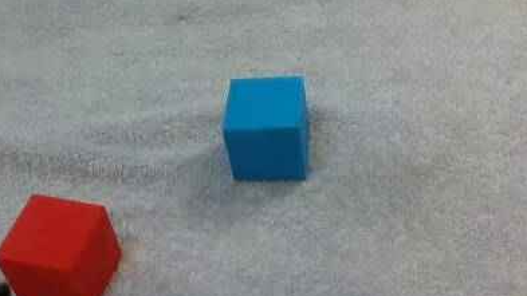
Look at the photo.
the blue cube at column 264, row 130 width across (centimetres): 4.3
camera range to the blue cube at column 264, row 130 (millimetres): 409
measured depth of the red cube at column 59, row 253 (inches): 14.6
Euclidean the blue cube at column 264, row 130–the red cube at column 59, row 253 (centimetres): 11.7
